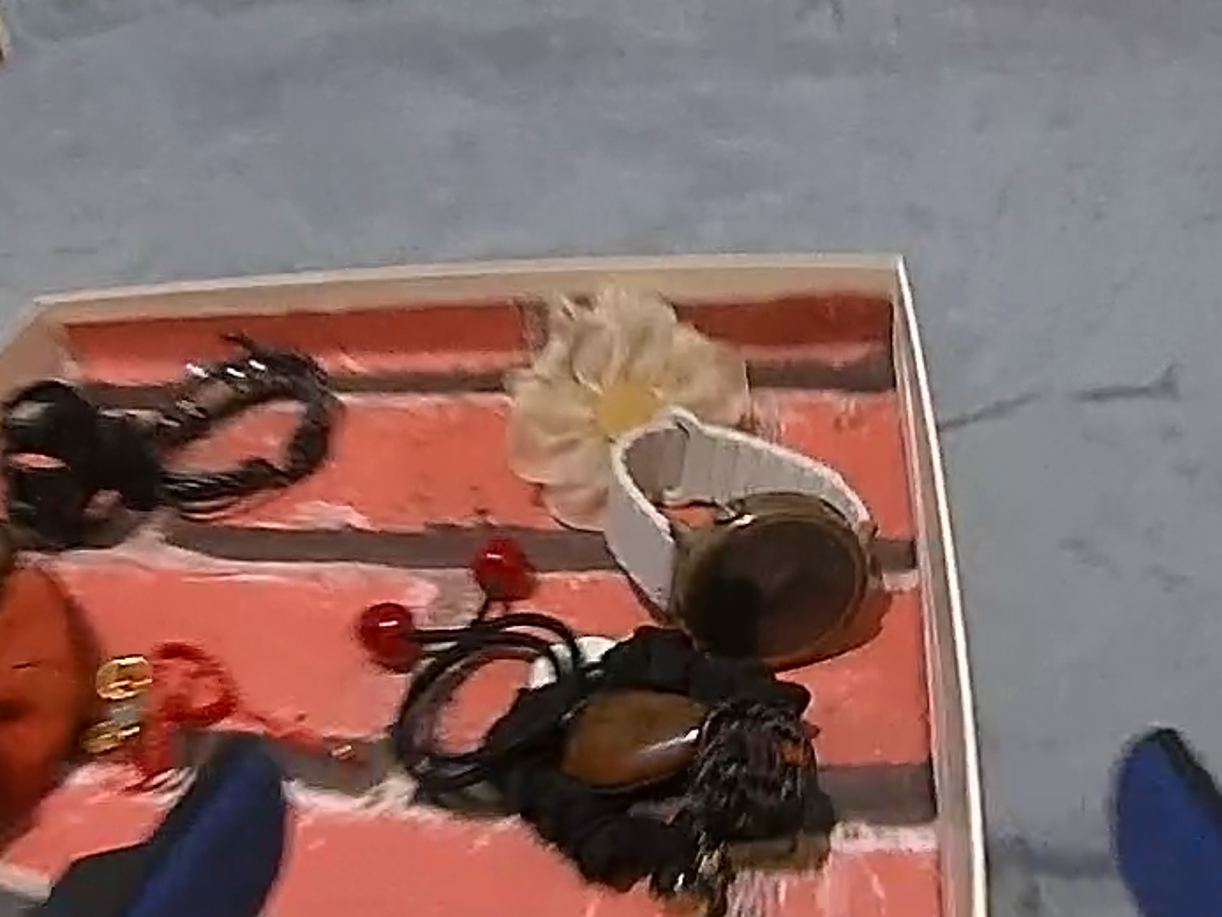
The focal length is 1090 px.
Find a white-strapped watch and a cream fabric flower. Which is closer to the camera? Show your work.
White-strapped watch: pixel (773, 581), depth ≈ 24.1 cm
Cream fabric flower: pixel (616, 358), depth ≈ 31.2 cm
Compare the depths: 24.1 < 31.2
Closer to the camera: white-strapped watch
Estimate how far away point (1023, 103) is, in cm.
53.8
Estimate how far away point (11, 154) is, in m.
0.636
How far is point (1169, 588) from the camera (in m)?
0.266
